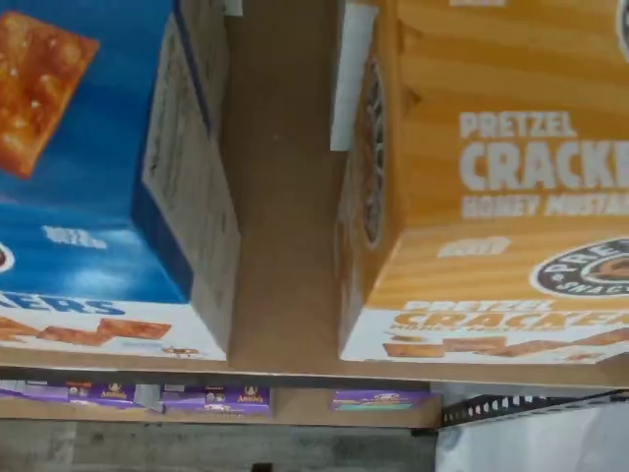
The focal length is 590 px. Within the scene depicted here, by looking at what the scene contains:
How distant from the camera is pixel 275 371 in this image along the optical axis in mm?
327

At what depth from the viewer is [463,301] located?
193 millimetres

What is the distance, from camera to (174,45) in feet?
0.50

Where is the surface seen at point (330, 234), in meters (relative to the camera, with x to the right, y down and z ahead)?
(0.005, -0.007, 0.354)

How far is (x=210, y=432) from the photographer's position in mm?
1023

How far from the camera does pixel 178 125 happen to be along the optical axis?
16.5 cm

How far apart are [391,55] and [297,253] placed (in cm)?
21.9

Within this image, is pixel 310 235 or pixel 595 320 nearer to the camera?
pixel 595 320

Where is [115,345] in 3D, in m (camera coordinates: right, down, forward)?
(-0.101, 0.048, 0.289)

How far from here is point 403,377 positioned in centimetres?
33.1

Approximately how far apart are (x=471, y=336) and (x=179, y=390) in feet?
1.96

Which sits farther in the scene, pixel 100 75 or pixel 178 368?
pixel 178 368

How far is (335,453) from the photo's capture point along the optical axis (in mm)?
1020

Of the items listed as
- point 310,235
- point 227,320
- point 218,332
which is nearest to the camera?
point 218,332

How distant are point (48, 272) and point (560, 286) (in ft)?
0.50

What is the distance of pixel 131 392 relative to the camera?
30.23 inches

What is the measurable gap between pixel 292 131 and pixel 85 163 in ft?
0.84

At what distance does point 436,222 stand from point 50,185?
8.2 cm

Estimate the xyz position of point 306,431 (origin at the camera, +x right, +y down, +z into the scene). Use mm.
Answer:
(-29, 319, 1030)

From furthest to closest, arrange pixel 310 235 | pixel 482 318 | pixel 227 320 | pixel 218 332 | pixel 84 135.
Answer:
pixel 310 235 > pixel 227 320 > pixel 218 332 > pixel 482 318 > pixel 84 135

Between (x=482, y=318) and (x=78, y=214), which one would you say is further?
(x=482, y=318)

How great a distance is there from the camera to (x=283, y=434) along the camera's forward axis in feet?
3.37

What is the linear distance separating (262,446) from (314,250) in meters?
0.76
